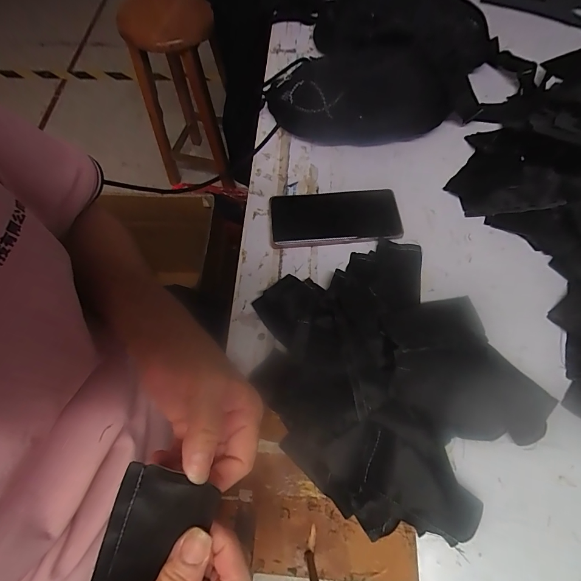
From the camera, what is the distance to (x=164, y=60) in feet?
5.647

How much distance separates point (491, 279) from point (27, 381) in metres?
0.443

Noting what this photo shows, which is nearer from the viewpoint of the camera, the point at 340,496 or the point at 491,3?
the point at 340,496

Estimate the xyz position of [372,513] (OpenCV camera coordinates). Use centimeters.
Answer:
(6.8, 18.6, 28.3)

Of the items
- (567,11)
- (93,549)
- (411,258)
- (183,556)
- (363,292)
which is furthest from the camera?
(567,11)

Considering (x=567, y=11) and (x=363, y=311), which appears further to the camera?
(x=567, y=11)

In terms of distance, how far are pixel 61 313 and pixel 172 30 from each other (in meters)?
1.099

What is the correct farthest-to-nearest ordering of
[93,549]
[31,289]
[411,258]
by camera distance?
1. [411,258]
2. [93,549]
3. [31,289]

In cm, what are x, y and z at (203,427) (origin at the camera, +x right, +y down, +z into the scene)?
(-4.8, 7.6, 18.8)

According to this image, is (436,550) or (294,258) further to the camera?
(294,258)

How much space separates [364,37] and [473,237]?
35.2 cm

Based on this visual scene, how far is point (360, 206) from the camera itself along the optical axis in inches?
17.06

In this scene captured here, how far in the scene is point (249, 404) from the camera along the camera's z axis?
22.2 centimetres

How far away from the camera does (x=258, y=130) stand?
518 mm

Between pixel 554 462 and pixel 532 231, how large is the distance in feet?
0.847

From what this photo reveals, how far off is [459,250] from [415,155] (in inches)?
6.20

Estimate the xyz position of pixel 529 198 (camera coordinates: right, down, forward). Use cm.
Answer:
(30.1, -11.6, 42.8)

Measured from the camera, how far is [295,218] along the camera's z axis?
1.397ft

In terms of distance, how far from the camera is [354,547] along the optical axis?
28.4 cm

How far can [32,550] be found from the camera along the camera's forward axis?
210mm

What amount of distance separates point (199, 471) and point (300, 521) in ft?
0.515

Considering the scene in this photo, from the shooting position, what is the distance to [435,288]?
39.3 centimetres

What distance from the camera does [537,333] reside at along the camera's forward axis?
37.0 centimetres
